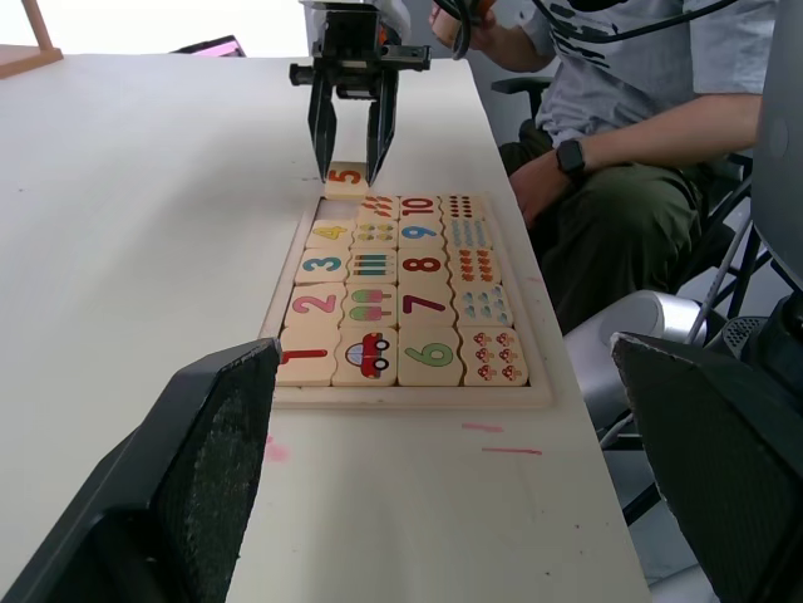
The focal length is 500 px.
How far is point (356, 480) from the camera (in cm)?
17.7
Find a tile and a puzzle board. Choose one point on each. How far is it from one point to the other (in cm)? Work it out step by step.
Tile: at (366, 354), depth ≈ 22.3 cm
Puzzle board: at (397, 310), depth ≈ 24.9 cm
Offset in the image plane ≈ 2.3 cm
Depth offset = 24.9 - 22.3 = 2.6 cm
Straight-line distance = √(offset in the image plane² + depth offset²) = √(2.3² + 2.6²) = 3.5 cm
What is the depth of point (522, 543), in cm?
16.0
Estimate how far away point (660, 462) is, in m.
0.09
